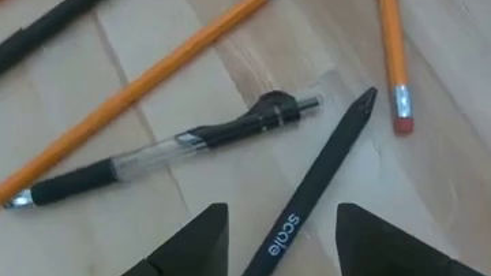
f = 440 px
Only counting the approach direction, the black pen near (4,56) is forward of the fingertip plane by 119 millimetres.
The distance separating the orange pencil near (117,104) from the fingertips is 120 millimetres.
Measured along the approach axis, the fingertips are short of the black grip near (90,176) by 78 millimetres.
Right now, the dark pen near (274,112) is 84 millimetres from the gripper tips.
Going by the hand-eye camera, the hand must shift toward the black pen near (4,56) up.
